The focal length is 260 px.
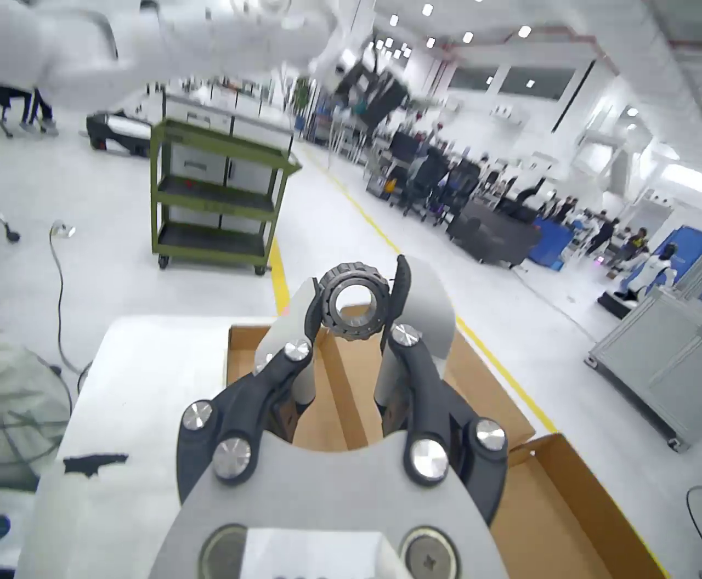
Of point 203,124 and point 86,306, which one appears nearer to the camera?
point 86,306

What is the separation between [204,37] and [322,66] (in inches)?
6.15

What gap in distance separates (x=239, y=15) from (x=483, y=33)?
7408mm

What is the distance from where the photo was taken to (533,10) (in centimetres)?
367.7

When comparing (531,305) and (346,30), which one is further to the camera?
(531,305)

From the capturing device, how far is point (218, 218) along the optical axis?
68.27 inches

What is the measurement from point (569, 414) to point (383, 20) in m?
7.576

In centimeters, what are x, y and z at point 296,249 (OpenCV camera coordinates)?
(-39.0, -26.6, 221.0)

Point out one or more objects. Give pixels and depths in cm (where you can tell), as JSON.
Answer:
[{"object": "boxes", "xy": [494, 395], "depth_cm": 45.6}, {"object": "bearing", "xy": [355, 302]}]

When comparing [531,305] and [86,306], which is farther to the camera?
[531,305]

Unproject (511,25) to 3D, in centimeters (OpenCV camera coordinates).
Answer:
(313.5, -473.3, 434.9)

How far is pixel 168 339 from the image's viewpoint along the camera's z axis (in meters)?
0.523

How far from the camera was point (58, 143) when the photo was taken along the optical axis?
2.417 metres

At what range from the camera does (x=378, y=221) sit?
3515 mm

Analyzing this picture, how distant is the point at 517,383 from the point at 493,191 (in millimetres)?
2959

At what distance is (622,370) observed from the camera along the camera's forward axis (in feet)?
6.848

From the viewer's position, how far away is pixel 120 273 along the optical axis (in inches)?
55.40

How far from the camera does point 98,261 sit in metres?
1.420
